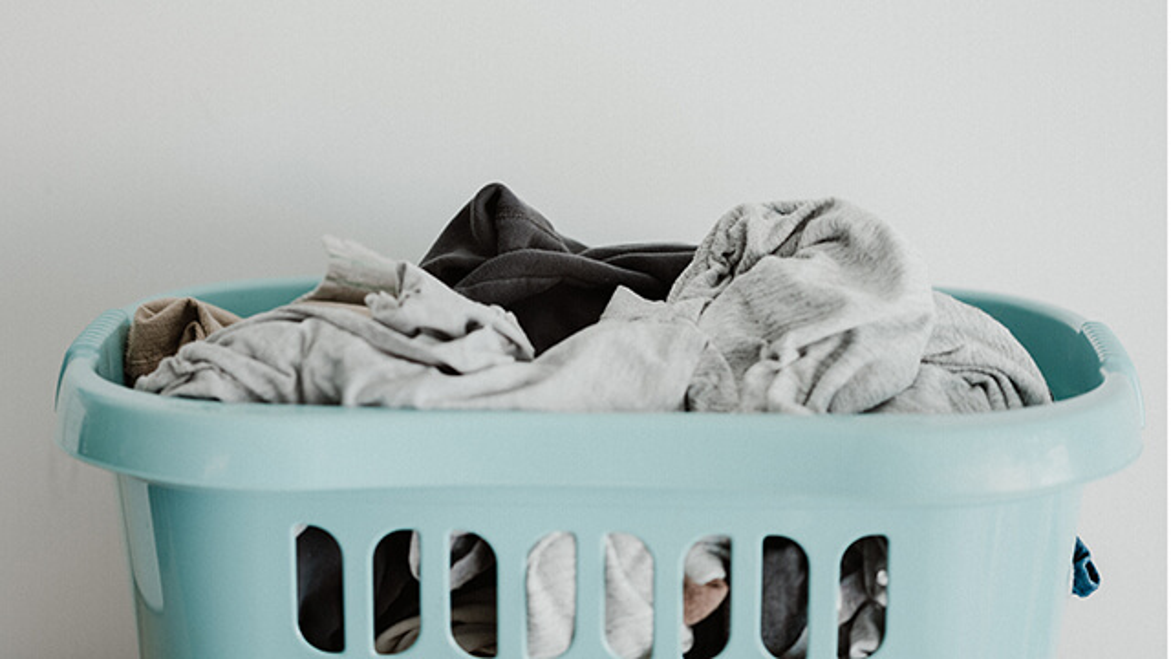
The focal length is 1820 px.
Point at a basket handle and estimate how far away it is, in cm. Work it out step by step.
Location: (1115, 359)
Endpoints: (1089, 321), (1146, 418)
Apparent size = sqrt((1146 - 1089)^2 + (418 - 321)^2) = 113 px
Physical size: about 6.2 cm
Distance from the camera = focal length * physical size / apparent size = 1820 * 6.2 / 113 = 99.9 cm
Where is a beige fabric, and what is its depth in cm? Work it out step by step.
Location: (169, 332)
Endpoints: (127, 354), (214, 306)
Apparent size = sqrt((214 - 127)^2 + (354 - 306)^2) = 99 px
Physical size: about 5.8 cm
Distance from the camera = focal length * physical size / apparent size = 1820 * 5.8 / 99 = 106.6 cm
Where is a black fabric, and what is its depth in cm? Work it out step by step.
Location: (544, 268)
Endpoints: (430, 249), (668, 290)
Apparent size = sqrt((668 - 430)^2 + (290 - 249)^2) = 242 px
Physical size: about 14.5 cm
Distance from the camera = focal length * physical size / apparent size = 1820 * 14.5 / 242 = 109.0 cm
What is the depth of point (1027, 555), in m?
0.900
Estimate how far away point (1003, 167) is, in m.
1.322
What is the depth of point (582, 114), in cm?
130.3
